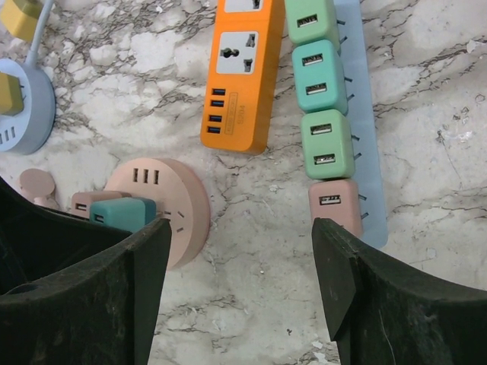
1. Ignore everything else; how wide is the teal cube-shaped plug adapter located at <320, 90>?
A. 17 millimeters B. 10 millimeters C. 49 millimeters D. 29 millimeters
D. 29 millimeters
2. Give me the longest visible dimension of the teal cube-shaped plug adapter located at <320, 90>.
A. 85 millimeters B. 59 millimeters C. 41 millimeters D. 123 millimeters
C. 41 millimeters
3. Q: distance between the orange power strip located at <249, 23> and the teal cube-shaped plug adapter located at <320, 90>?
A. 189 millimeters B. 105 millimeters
B. 105 millimeters
